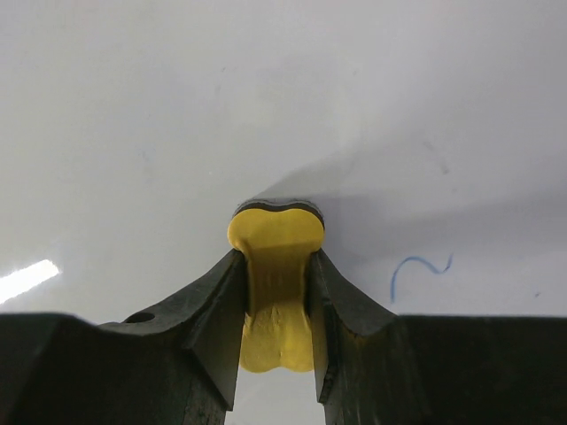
| the spot at pixel [475, 297] range from camera | 0.161 meters. |
| the spot at pixel [151, 345] range from camera | 0.045 meters. |
| the spot at pixel [10, 199] range from camera | 0.161 meters. |
| the spot at pixel [314, 65] range from camera | 0.134 meters. |
